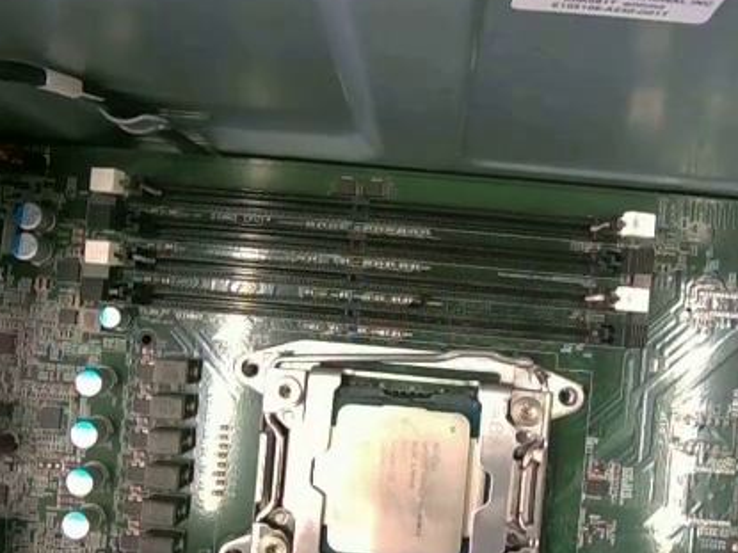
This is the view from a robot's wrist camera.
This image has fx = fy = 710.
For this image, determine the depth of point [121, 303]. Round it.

Around 21 cm

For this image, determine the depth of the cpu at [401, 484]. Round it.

Around 20 cm

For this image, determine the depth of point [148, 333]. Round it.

Around 21 cm

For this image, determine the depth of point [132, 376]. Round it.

Around 21 cm

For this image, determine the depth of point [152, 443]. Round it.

Around 20 cm

